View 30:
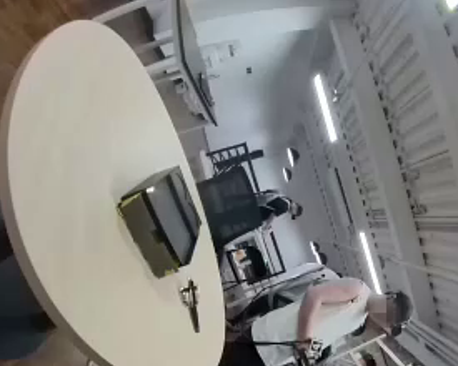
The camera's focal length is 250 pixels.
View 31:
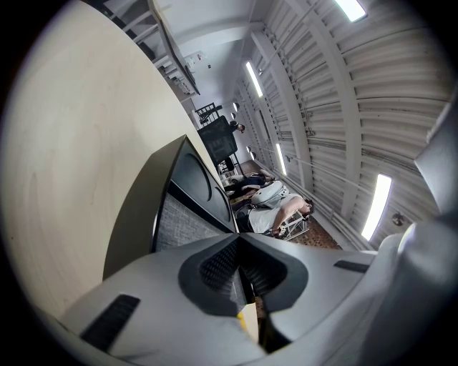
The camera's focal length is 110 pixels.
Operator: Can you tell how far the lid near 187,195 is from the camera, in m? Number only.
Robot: 0.13
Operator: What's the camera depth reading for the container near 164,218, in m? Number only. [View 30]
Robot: 0.64
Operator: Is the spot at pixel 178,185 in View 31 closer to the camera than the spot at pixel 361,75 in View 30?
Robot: yes
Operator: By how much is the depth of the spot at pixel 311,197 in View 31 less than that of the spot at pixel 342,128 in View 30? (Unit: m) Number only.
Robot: 0.95
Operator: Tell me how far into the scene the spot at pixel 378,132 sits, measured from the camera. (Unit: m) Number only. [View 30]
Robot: 3.07
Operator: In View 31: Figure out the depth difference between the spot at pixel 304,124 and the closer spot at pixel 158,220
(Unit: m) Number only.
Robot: 2.38
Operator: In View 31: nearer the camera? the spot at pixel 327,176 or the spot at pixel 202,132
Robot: spot at pixel 202,132
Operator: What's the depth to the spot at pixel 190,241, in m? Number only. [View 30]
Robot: 0.75
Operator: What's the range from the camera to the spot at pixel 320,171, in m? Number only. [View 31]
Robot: 2.60
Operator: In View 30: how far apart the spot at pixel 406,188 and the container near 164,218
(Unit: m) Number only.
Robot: 3.40
